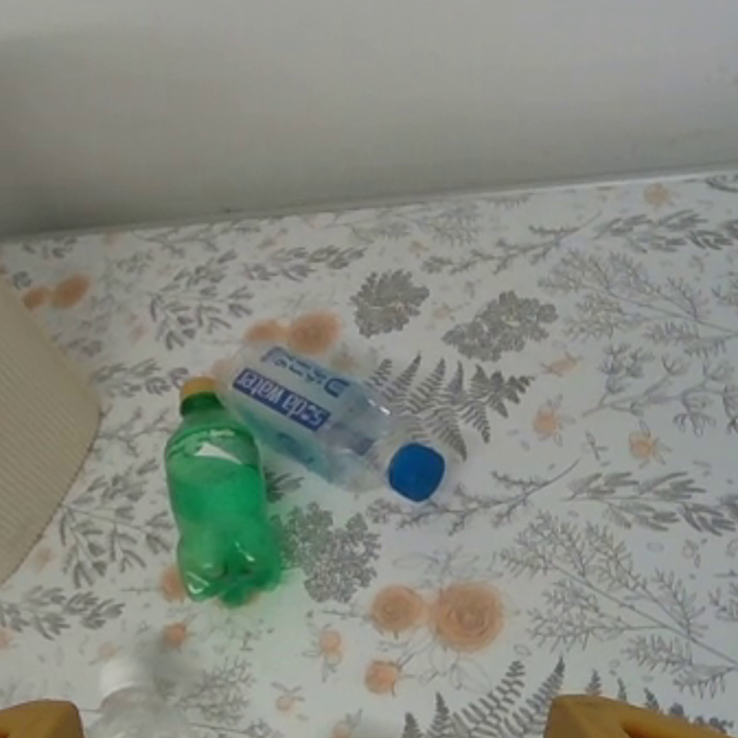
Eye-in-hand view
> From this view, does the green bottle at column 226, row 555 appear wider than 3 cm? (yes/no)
yes
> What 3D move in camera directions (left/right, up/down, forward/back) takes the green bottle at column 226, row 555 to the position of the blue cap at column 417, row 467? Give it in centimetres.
right by 10.9 cm; up by 5.0 cm; forward by 0.1 cm
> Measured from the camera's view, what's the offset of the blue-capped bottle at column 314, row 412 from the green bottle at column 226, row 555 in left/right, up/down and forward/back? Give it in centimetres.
right by 5.0 cm; up by 8.2 cm; forward by 2.5 cm
